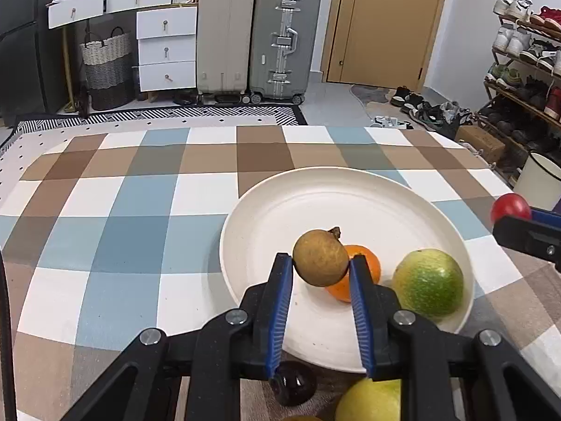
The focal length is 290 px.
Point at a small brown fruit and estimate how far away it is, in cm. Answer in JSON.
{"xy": [319, 256], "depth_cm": 12.1}
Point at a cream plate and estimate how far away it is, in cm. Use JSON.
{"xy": [376, 212], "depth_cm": 32.1}
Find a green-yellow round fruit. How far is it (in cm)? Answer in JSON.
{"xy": [427, 279], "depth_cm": 19.6}
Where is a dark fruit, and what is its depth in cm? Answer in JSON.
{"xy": [293, 382], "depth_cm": 14.7}
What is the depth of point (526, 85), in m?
1.385
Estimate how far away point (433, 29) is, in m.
2.678
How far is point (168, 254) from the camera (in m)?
0.233
